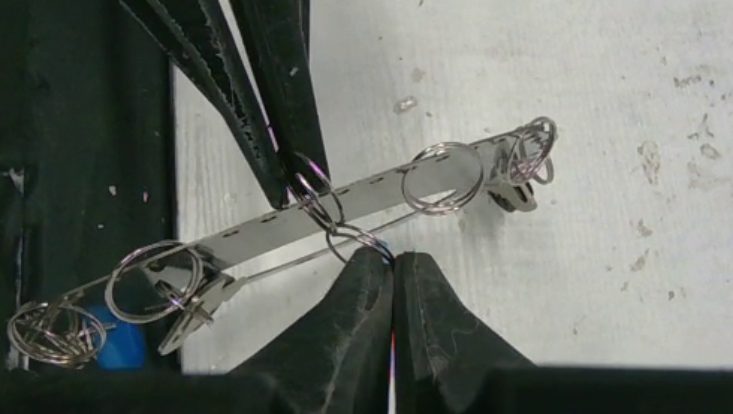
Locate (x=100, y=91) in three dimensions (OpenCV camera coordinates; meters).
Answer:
(-0.123, -0.054, 0.308)

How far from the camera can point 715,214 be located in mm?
306

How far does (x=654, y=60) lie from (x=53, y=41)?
29.6 cm

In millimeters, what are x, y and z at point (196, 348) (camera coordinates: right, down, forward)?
(-72, 61, 285)

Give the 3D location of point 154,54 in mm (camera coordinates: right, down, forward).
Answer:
(-100, -73, 313)

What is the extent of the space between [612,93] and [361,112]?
0.13m

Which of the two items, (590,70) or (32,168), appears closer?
(32,168)

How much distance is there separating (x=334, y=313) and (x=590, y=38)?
0.894ft

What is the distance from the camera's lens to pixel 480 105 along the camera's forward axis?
0.31 m

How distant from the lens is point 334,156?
1.004ft

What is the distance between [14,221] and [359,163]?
15.4 cm

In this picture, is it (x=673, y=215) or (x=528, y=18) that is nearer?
(x=673, y=215)

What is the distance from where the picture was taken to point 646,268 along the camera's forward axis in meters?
0.30

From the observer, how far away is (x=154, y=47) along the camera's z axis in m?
0.31

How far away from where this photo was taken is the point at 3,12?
31.4cm

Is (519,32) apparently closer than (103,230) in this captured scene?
No

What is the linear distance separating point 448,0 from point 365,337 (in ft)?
0.87

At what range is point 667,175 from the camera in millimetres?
309

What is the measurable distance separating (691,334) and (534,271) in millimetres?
79

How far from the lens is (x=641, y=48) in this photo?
12.76 inches

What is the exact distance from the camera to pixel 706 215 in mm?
306
